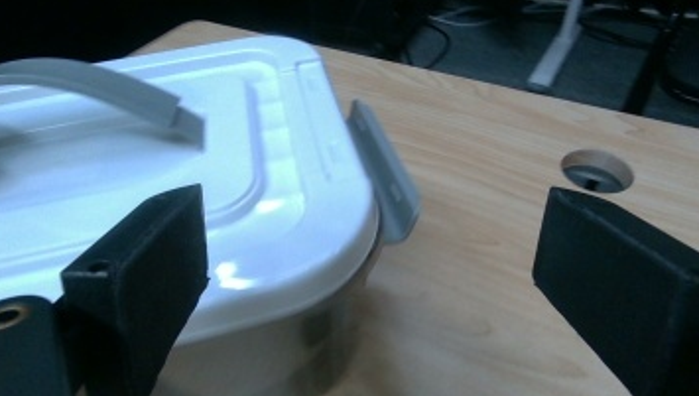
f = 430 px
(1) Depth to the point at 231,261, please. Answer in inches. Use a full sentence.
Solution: The estimated depth of the point at 231,261 from the camera is 5.8 in.
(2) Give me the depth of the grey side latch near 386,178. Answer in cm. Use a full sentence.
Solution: Along the camera's viewing axis, the grey side latch near 386,178 is 19.9 cm out.
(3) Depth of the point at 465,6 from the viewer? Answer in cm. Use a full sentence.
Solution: From where the picture was taken, the point at 465,6 is about 195.3 cm away.
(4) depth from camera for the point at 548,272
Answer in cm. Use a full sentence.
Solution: From the viewpoint of this photo, the point at 548,272 is 9.6 cm away.
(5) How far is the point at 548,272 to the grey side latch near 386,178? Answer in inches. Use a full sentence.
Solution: The distance of the point at 548,272 from the grey side latch near 386,178 is about 4.3 in.
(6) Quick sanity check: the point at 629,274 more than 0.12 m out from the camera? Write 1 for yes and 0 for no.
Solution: 0
